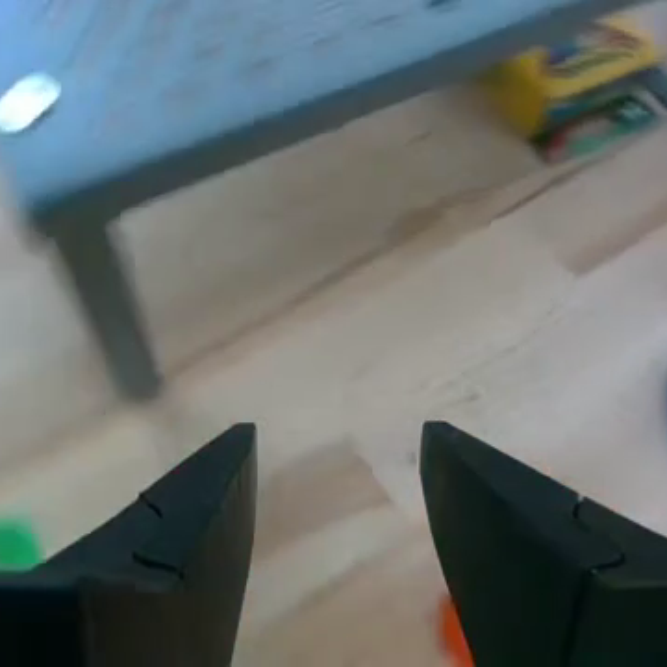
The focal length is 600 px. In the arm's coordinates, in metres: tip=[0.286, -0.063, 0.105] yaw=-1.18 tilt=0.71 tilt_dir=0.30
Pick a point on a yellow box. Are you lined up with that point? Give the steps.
Yellow box: at (580, 75)
Where the gripper would land if lowered straight down: (291, 505)
Offset right in the picture ≈ 0.134 m
Offset up in the picture ≈ 0.195 m
Picture right, in the arm's axes = (cos(yaw), sin(yaw)) = (cos(-1.18), sin(-1.18)) = (0.381, -0.925)
Picture up, in the arm's axes = (-sin(yaw), cos(yaw)) = (0.925, 0.381)
Move = offset right × picture right + offset up × picture up = 0.134 × (0.381, -0.925) + 0.195 × (0.925, 0.381) = (0.231, -0.050) m
New position = tip + move = (0.286, -0.063) + (0.231, -0.050) = (0.517, -0.113) m
Length of the move = √(0.231² + (-0.050)²) = 0.236 m
Lined up (within 0.02 m)? 0.236 ≥ 0.02, so no
